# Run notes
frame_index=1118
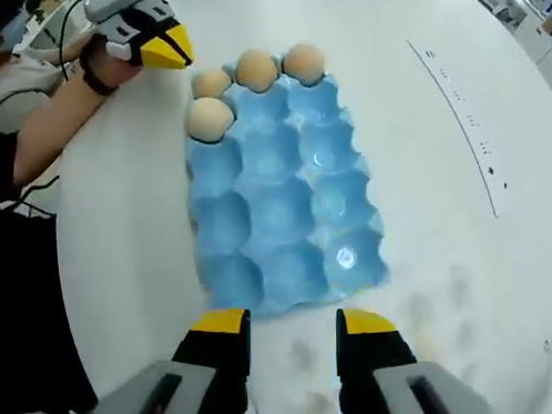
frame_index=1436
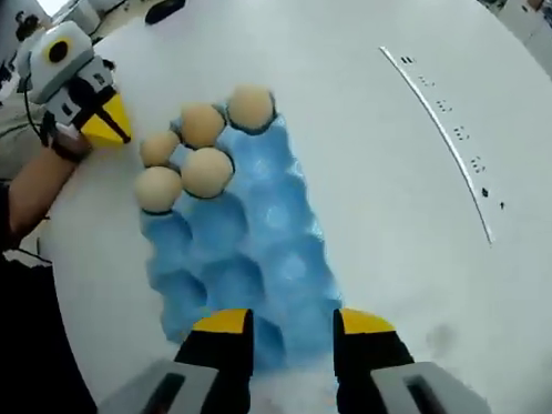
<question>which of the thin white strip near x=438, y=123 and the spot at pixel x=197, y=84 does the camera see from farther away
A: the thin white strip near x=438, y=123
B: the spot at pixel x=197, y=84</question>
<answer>B</answer>
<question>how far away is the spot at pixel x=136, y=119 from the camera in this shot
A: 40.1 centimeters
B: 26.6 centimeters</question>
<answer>B</answer>
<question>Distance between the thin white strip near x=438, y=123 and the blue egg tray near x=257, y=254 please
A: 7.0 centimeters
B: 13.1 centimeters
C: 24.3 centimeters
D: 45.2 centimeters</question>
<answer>C</answer>
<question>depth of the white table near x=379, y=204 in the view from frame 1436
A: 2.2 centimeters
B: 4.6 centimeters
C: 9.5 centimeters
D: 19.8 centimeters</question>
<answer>D</answer>
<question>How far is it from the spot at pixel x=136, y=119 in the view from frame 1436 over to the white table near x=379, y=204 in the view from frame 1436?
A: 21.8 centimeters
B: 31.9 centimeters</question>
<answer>B</answer>
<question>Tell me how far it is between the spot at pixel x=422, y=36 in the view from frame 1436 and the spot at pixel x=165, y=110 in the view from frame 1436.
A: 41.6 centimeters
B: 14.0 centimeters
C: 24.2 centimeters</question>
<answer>A</answer>
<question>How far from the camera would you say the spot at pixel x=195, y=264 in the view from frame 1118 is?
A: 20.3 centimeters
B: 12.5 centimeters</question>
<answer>A</answer>
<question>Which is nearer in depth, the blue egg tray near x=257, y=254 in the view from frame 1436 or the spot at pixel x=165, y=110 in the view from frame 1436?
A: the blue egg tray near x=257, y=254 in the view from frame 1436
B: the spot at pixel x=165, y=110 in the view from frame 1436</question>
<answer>A</answer>
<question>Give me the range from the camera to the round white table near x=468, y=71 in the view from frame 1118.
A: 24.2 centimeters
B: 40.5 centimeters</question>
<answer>A</answer>
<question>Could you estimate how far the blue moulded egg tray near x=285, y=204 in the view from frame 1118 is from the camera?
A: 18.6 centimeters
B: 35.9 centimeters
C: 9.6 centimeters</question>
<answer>A</answer>
